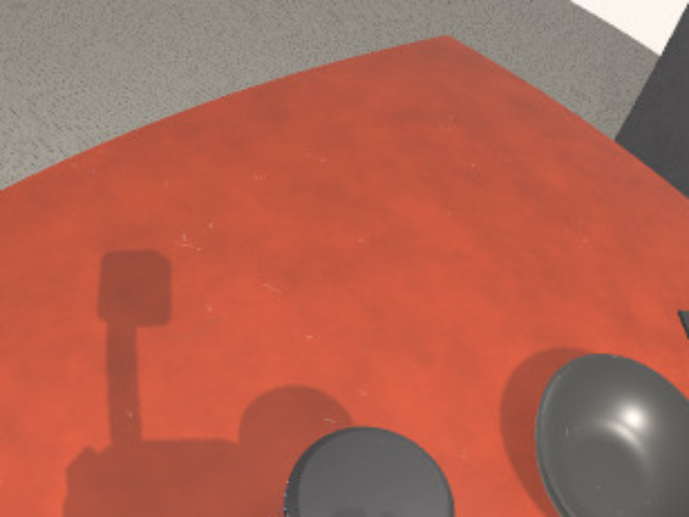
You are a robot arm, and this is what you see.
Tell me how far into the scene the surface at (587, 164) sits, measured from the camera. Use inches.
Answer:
26.0
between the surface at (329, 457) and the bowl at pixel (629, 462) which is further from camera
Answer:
bowl at pixel (629, 462)
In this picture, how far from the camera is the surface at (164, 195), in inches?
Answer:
18.9
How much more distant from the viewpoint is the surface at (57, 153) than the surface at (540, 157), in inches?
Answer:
49.0
